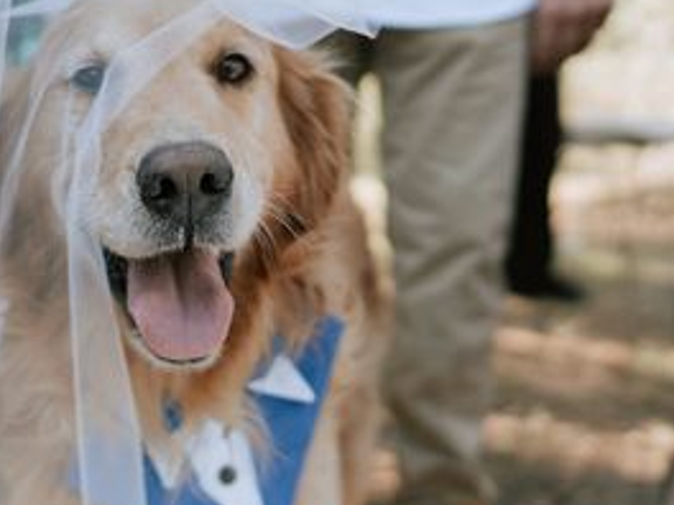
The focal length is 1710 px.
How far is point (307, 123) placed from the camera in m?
2.63

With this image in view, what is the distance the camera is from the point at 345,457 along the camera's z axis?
10.7 ft

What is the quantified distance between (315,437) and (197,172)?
644mm

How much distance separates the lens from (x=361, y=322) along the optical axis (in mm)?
3071

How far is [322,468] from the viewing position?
9.03 feet

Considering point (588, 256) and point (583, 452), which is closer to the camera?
point (583, 452)

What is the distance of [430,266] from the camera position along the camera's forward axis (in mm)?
3678

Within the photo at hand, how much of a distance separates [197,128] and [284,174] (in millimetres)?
298

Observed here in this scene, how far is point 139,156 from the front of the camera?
7.28 feet

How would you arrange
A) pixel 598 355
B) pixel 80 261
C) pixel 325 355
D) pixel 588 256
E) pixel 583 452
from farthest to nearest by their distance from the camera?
pixel 588 256 > pixel 598 355 > pixel 583 452 > pixel 325 355 > pixel 80 261

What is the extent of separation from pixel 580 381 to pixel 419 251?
1973 mm

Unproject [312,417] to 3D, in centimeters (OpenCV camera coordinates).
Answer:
(-4, 26, 265)

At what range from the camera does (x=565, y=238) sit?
7.33 m

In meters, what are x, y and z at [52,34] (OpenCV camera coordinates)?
(-0.40, -0.30, 2.38)

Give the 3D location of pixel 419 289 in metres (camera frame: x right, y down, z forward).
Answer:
(0.18, 0.08, 3.70)

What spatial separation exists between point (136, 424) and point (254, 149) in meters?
0.43

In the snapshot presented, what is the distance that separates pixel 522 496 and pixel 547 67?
4.63 feet

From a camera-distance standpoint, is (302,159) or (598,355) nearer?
(302,159)

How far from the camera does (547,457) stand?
15.9 feet

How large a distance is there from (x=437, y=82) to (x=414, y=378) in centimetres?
67

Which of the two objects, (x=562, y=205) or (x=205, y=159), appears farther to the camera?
(x=562, y=205)

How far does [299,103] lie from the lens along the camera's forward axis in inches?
103

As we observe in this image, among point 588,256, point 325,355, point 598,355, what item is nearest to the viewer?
point 325,355
